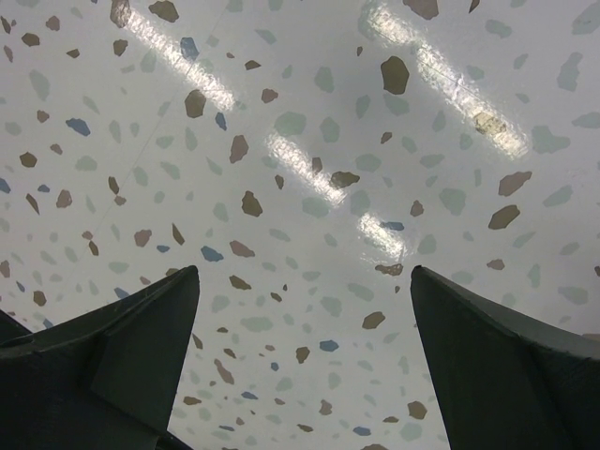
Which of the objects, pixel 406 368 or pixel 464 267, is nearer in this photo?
pixel 464 267

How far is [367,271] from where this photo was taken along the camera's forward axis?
0.270 m

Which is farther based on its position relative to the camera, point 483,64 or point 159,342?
point 483,64

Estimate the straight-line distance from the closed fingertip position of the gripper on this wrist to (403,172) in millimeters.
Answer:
121

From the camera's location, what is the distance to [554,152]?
0.214 meters

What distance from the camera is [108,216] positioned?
29.6 cm

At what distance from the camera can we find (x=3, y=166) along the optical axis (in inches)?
11.71

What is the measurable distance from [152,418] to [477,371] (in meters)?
0.091

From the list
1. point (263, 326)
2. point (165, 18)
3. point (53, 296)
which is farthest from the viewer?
point (53, 296)

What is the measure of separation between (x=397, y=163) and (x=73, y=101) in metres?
0.232

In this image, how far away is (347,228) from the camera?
10.22 inches

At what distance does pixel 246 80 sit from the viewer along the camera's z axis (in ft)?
0.763

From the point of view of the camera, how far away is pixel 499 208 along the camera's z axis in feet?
0.764

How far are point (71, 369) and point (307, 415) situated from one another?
31.2cm

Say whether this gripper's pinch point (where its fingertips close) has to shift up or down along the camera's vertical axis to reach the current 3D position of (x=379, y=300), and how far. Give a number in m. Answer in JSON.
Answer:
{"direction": "down", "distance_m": 0.035}

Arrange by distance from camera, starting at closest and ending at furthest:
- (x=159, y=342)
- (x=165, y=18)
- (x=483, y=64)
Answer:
1. (x=159, y=342)
2. (x=483, y=64)
3. (x=165, y=18)

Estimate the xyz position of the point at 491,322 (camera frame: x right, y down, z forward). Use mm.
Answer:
(45, 22, 90)

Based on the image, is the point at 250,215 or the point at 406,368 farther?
the point at 406,368

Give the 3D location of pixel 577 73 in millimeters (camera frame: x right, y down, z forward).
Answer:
(145, -85, 196)

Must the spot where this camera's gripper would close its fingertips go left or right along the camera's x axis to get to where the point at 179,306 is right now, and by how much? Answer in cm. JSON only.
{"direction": "left", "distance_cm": 4.2}

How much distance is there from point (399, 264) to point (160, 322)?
0.187 m

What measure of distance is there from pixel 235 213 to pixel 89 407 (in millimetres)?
202

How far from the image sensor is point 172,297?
120 mm

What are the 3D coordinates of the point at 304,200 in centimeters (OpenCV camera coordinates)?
(-0.2, -2.1, 25.8)

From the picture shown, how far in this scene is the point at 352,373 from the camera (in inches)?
12.27

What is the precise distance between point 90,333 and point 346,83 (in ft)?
0.635

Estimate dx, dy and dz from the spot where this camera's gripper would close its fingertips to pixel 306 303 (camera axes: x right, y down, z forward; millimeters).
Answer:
(0, 39, 143)
